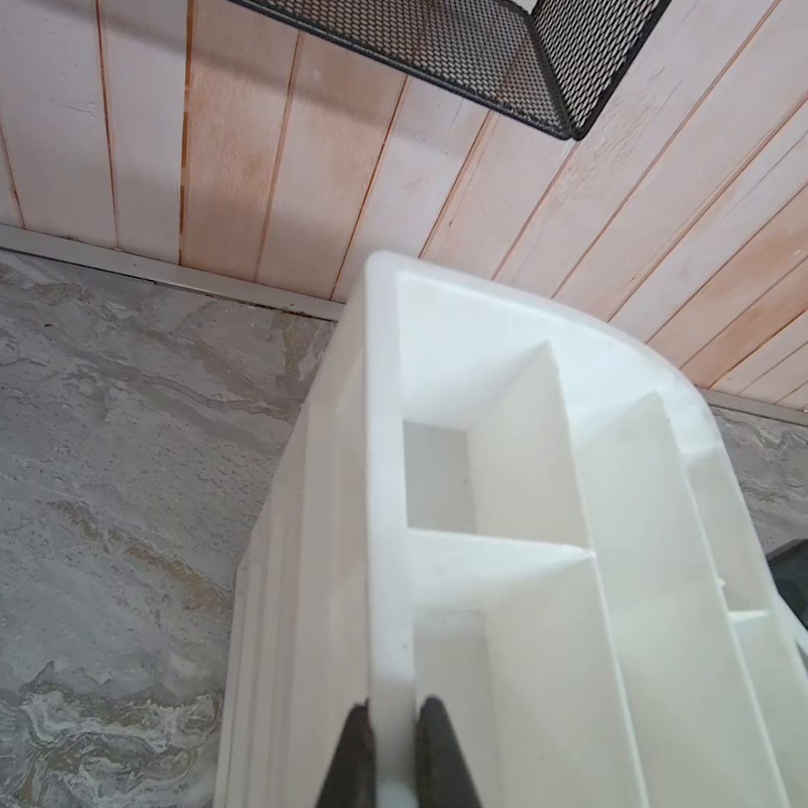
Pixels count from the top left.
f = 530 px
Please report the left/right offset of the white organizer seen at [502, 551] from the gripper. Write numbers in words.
Three centimetres to the right
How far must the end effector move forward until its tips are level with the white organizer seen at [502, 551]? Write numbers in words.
Six centimetres
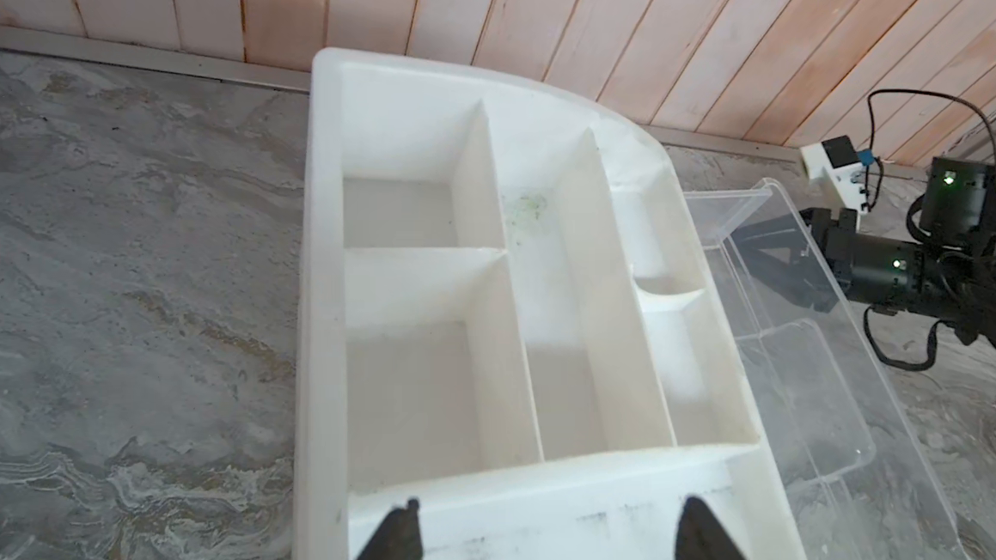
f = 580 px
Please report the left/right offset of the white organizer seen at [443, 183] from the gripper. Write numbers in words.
Five centimetres to the left
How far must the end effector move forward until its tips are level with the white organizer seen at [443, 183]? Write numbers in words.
Seventeen centimetres
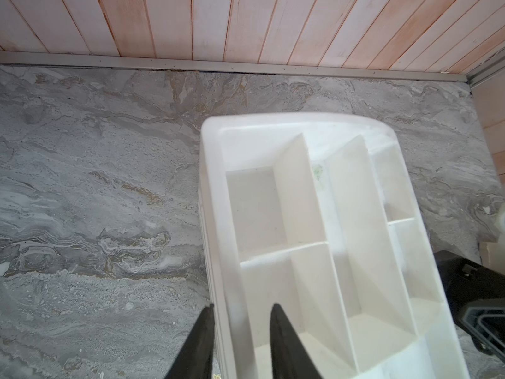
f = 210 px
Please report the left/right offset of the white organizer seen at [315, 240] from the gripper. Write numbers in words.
Five centimetres to the right
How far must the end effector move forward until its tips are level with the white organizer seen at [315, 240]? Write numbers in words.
Six centimetres
